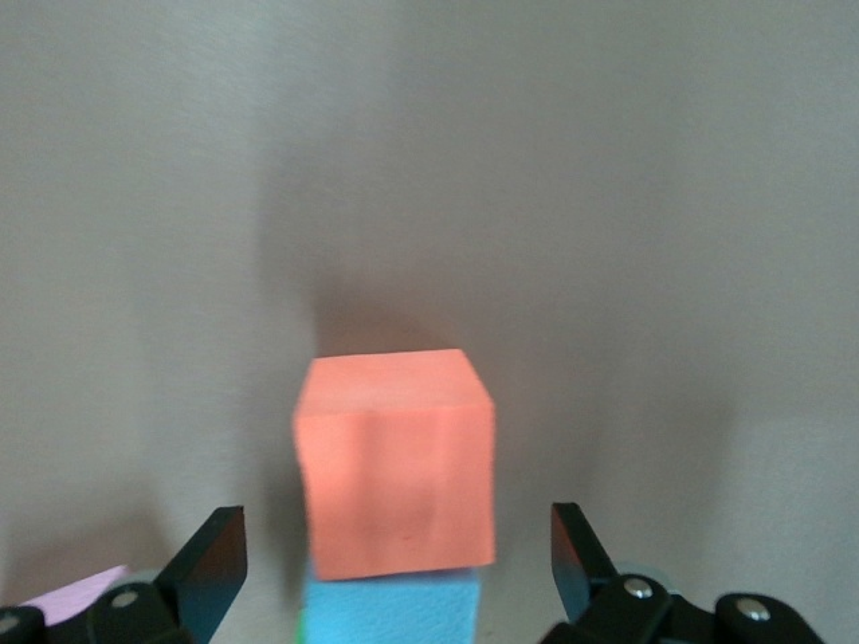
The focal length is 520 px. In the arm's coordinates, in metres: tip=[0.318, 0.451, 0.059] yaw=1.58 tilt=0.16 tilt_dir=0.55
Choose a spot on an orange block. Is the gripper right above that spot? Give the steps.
Orange block: at (396, 463)
Spot straight below the gripper: (398, 508)
Gap right in the picture ≈ 0.000 m
Gap up in the picture ≈ 0.016 m
Picture right, in the arm's axes = (cos(yaw), sin(yaw)) = (cos(1.58), sin(1.58)) = (-0.009, 1.000)
Picture up, in the arm's axes = (-sin(yaw), cos(yaw)) = (-1.000, -0.009)
Move = gap right × picture right + gap up × picture up = 0.000 × (-0.009, 1.000) + 0.016 × (-1.000, -0.009) = (-0.016, 0.000) m
New position = tip + move = (0.318, 0.451) + (-0.016, 0.000) = (0.302, 0.451) m
Length of the move = √((-0.016)² + 0.000²) = 0.016 m
Lined up (within 0.02 m)? 0.016 < 0.02, so yes
